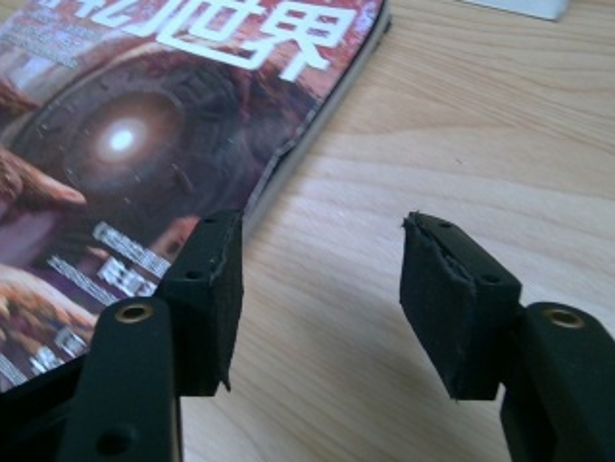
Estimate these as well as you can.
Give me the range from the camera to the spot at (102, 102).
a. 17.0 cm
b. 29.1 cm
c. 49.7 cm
a. 17.0 cm
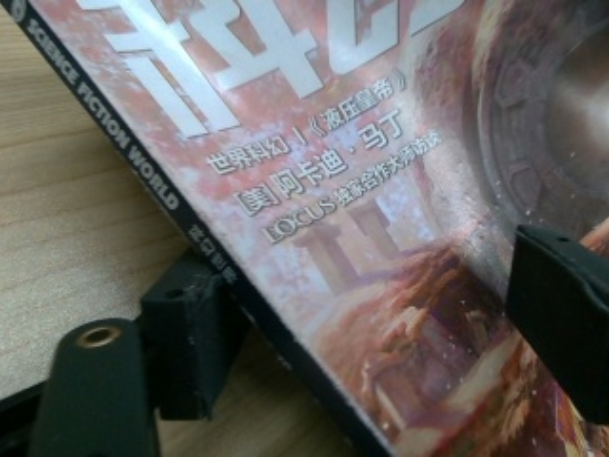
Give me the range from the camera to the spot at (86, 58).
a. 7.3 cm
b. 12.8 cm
a. 7.3 cm
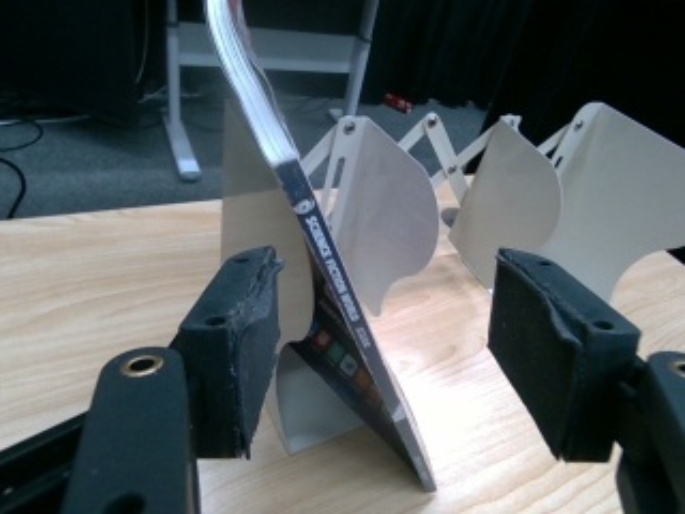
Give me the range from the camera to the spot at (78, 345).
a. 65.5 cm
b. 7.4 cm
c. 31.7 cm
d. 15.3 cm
c. 31.7 cm
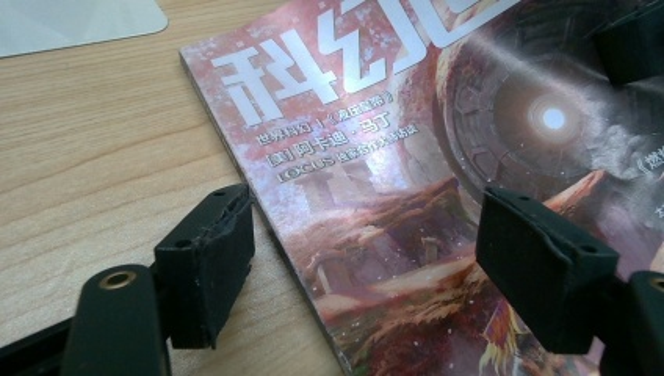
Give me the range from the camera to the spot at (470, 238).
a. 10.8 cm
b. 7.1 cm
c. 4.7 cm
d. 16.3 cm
a. 10.8 cm
